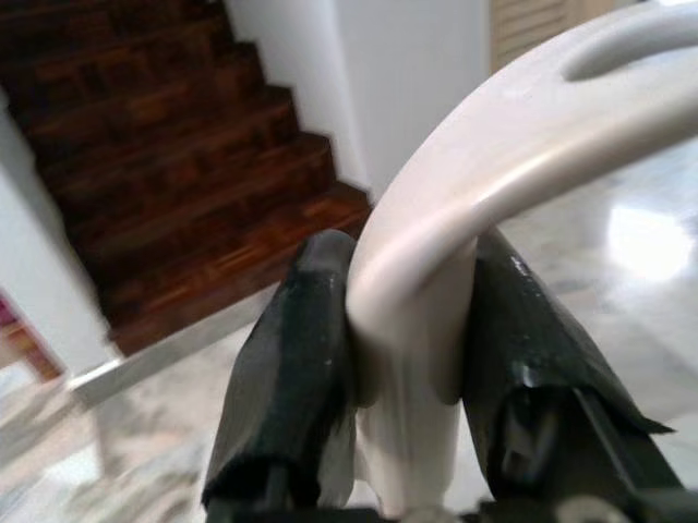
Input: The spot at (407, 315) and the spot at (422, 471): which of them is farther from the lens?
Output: the spot at (422, 471)
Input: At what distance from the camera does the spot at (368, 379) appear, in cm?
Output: 6.8 cm
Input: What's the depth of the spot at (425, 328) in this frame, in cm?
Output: 6.4 cm
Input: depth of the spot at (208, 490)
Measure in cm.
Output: 6.5 cm
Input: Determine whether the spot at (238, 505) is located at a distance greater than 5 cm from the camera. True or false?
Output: true
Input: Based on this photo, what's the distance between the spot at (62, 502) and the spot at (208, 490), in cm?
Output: 117.2 cm
